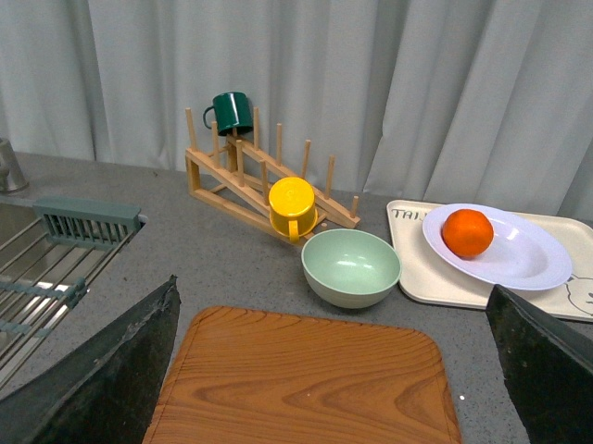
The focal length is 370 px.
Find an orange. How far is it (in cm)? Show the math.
Location: (466, 231)
Opposite edges: (449, 215), (485, 250)
Apparent size = sqrt((485 - 449)**2 + (250 - 215)**2) = 50 px
Actual size ~ 7.7 cm
Distance = focal length * actual size / apparent size = 370 * 7.7 / 50 = 57.0 cm
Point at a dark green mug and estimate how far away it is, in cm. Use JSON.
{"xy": [229, 105], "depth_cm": 65.9}
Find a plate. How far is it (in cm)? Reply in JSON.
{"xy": [523, 258], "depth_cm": 62.6}
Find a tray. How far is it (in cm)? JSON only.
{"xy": [429, 279], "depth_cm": 56.0}
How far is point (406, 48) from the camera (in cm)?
60.2
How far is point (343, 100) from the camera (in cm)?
66.6
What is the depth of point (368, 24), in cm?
59.5
